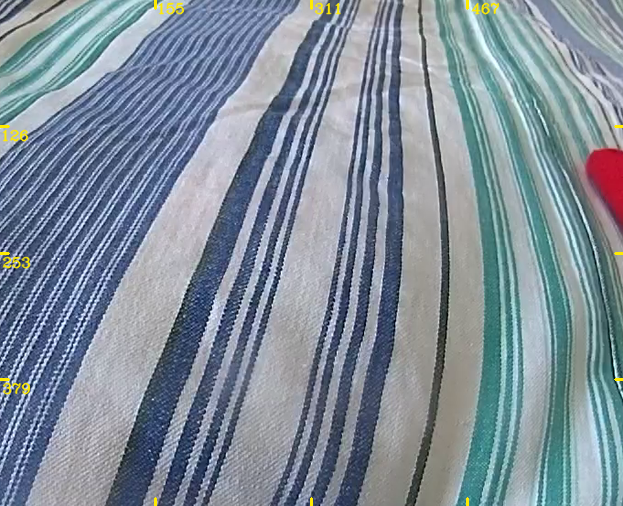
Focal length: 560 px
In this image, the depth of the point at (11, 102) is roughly 18 cm.
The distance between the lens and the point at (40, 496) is 8 cm.
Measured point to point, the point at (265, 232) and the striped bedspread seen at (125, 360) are 5 cm apart.
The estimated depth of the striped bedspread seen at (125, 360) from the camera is 10 cm.
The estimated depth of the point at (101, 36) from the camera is 24 cm.
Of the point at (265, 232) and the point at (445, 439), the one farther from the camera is the point at (265, 232).
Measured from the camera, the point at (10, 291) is 11 cm away.
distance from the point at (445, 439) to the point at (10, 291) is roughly 10 cm
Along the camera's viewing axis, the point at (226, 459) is 9 cm out.
